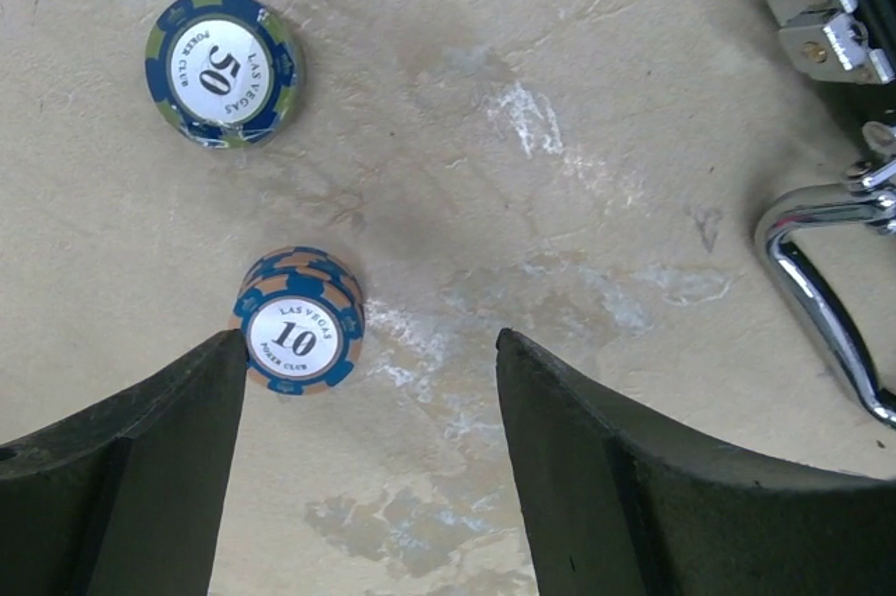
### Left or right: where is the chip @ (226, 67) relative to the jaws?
To bring the tool in line with the chip @ (226, 67), nudge it left.

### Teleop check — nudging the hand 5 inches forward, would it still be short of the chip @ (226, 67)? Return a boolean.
false

